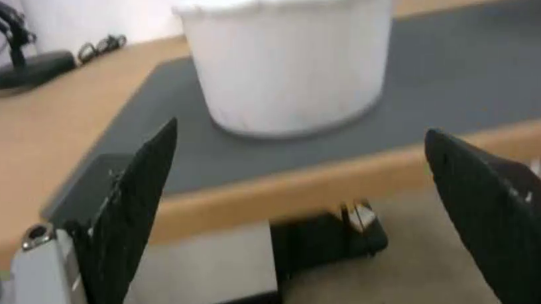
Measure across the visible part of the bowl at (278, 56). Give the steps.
Actual size ≈ 18.2 cm
Endpoints: (197, 76), (391, 29)
Apparent size = sqrt((391 - 197)^2 + (76 - 29)^2) = 200 px
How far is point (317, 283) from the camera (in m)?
1.240
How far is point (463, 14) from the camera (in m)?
0.566
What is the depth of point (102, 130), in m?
0.388
